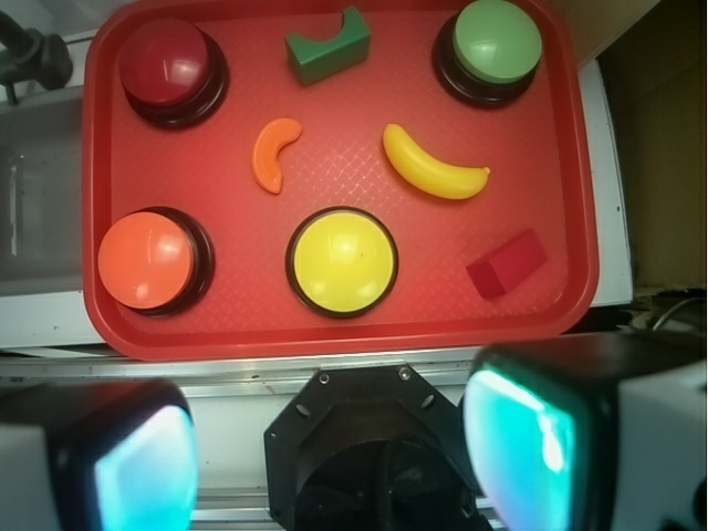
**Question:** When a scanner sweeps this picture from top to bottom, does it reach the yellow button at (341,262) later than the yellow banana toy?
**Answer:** Yes.

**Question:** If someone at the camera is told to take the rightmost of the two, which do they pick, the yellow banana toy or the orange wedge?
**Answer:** The yellow banana toy.

